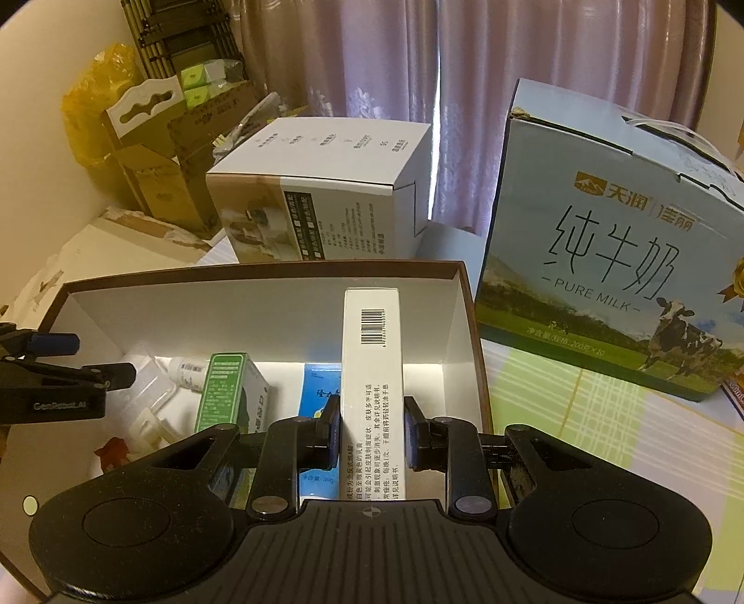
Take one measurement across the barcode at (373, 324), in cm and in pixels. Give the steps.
Physical span: about 1.5 cm
Endpoints: (373, 309), (373, 344)
Apparent span = 344 - 309 = 35 px
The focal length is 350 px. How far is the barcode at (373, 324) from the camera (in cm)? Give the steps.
Distance from the camera = focal length * physical span / apparent span = 350 * 1.5 / 35 = 15.0 cm
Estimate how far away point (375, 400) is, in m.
0.125
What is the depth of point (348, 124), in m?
0.305
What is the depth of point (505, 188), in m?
0.186
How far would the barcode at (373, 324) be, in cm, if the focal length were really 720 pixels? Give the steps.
Distance from the camera = focal length * physical span / apparent span = 720 * 1.5 / 35 = 30.9 cm
